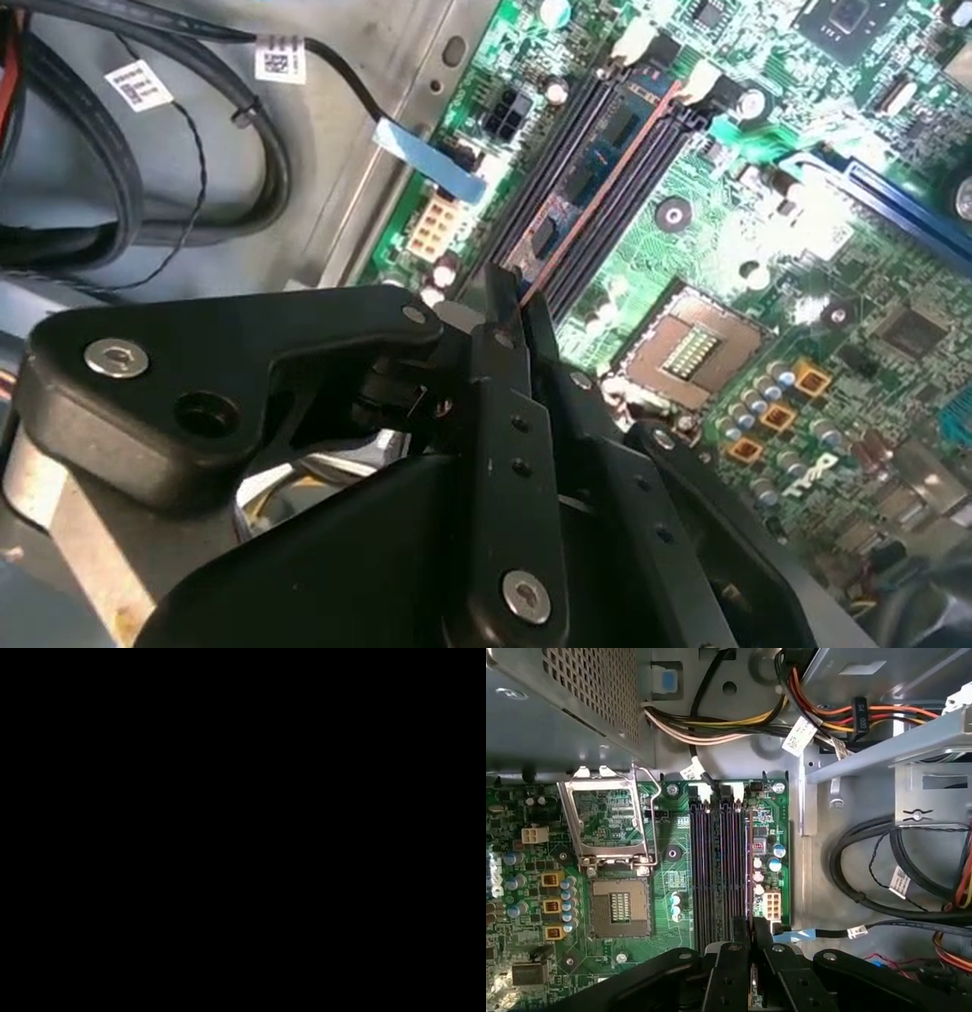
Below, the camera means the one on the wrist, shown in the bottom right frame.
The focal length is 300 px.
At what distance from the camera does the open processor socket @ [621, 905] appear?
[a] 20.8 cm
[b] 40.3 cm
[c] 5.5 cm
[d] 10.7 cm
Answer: a
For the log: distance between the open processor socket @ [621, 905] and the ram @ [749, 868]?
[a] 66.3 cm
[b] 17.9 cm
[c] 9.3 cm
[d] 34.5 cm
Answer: c
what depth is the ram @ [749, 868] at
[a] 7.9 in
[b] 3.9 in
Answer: a
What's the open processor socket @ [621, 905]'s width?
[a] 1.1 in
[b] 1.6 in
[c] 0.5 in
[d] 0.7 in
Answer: b
